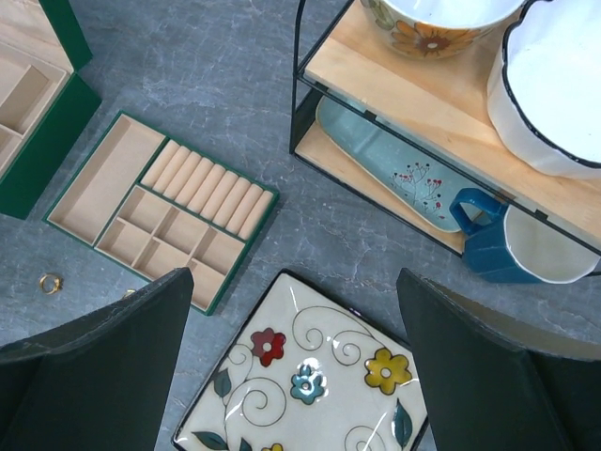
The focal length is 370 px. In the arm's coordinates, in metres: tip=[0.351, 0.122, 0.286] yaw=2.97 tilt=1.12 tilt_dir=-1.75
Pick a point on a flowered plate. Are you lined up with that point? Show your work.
Flowered plate: pixel (307, 378)
Where the gripper would land if it went straight down: (290, 305)
Gap right in the image ≈ 0.018 m
Gap up in the image ≈ -0.075 m
Image right, in the arm's axes = (cos(yaw), sin(yaw)) = (cos(2.97), sin(2.97)) = (-0.985, 0.171)
Image up, in the arm's axes = (-sin(yaw), cos(yaw)) = (-0.171, -0.985)
Move = gap right · image right + gap up · image up = 0.018 · (-0.985, 0.171) + (-0.075) · (-0.171, -0.985) = (-0.005, 0.077) m
Target = tip + move = (0.351, 0.122) + (-0.005, 0.077) = (0.346, 0.199) m
Length of the move = √((-0.005)² + 0.077²) = 0.077 m
Lined up (within 0.02 m)? 0.077 ≥ 0.02, so no
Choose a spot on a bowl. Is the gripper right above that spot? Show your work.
Bowl: pixel (420, 28)
Where the gripper would land if it went straight down: (290, 305)
Gap right in the image ≈ 0.080 m
Gap up in the image ≈ 0.160 m
Image right, in the arm's axes = (cos(yaw), sin(yaw)) = (cos(2.97), sin(2.97)) = (-0.985, 0.171)
Image up, in the arm's axes = (-sin(yaw), cos(yaw)) = (-0.171, -0.985)
Move = gap right · image right + gap up · image up = 0.080 · (-0.985, 0.171) + 0.160 · (-0.171, -0.985) = (-0.106, -0.144) m
Target = tip + move = (0.351, 0.122) + (-0.106, -0.144) = (0.245, -0.022) m
Length of the move = √((-0.106)² + (-0.144)²) = 0.179 m
Lined up (within 0.02 m)? 0.179 ≥ 0.02, so no
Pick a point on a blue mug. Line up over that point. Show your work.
Blue mug: pixel (514, 249)
Where the gripper would land if it went straight down: (290, 305)
Gap right in the image ≈ 0.185 m
Gap up in the image ≈ 0.039 m
Image right, in the arm's axes = (cos(yaw), sin(yaw)) = (cos(2.97), sin(2.97)) = (-0.985, 0.171)
Image up, in the arm's axes = (-sin(yaw), cos(yaw)) = (-0.171, -0.985)
Move = gap right · image right + gap up · image up = 0.185 · (-0.985, 0.171) + 0.039 · (-0.171, -0.985) = (-0.189, -0.007) m
Target = tip + move = (0.351, 0.122) + (-0.189, -0.007) = (0.162, 0.115) m
Length of the move = √((-0.189)² + (-0.007)²) = 0.189 m
Lined up before moving (within 0.02 m)? 0.189 ≥ 0.02, so no
